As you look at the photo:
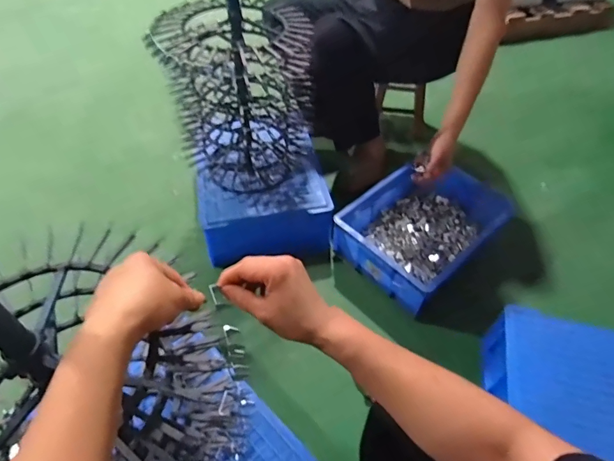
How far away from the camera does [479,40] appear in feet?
3.048

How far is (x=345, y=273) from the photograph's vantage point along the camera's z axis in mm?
1097

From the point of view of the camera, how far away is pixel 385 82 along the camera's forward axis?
4.411 feet

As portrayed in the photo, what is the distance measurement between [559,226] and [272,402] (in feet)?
3.480

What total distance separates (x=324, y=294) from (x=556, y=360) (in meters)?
0.517

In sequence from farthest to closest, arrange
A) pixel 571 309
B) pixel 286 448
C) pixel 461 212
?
pixel 571 309, pixel 461 212, pixel 286 448

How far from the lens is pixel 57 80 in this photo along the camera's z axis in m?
1.629

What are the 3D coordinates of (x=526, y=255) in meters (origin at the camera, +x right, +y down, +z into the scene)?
(0.582, 0.065, 1.089)

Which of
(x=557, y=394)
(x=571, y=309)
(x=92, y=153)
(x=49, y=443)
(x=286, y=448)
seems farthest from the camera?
(x=92, y=153)

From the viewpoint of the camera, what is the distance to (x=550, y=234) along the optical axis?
1.356m

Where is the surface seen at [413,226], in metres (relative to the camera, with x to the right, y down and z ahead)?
(0.305, -0.012, 1.169)

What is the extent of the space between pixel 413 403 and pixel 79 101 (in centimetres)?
176.5

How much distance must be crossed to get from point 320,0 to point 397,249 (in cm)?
73.9

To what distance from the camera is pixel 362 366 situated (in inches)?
16.80

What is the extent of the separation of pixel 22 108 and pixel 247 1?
112.7cm

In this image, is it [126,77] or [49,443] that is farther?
[126,77]

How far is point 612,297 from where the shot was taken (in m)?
1.279

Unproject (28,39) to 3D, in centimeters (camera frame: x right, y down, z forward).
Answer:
(-111.6, -76.6, 164.2)

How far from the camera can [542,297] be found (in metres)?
1.083

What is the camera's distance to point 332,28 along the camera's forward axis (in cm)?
104.5

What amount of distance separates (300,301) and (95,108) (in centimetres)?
164.0

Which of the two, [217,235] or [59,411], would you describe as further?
[217,235]

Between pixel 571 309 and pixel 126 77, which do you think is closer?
pixel 571 309
